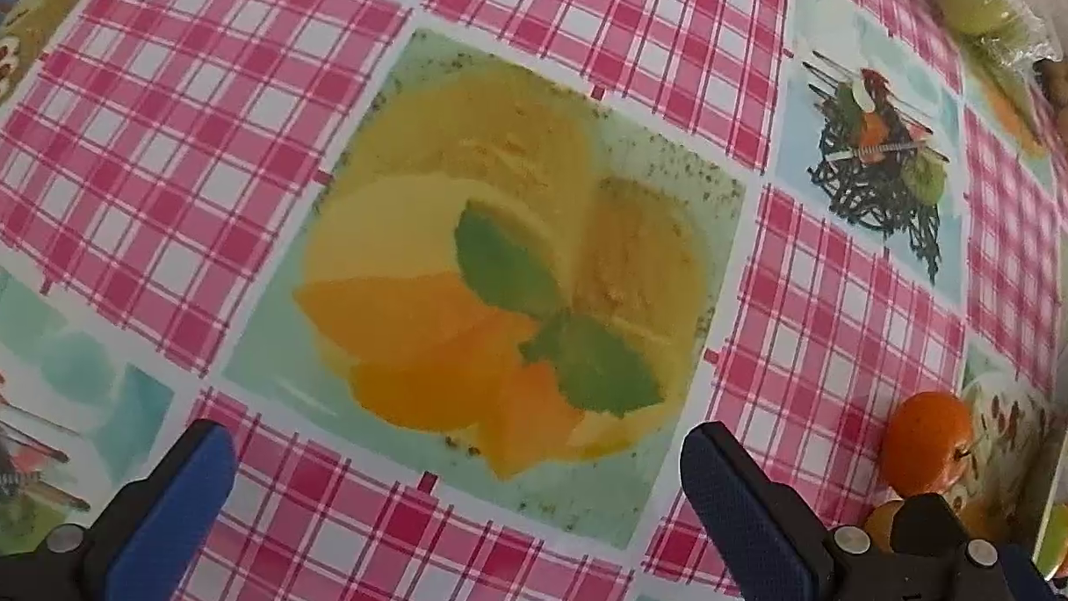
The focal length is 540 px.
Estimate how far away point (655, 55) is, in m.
0.162
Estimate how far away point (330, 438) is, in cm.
12.7
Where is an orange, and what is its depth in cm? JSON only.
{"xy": [446, 390], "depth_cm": 13.2}
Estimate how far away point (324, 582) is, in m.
0.117
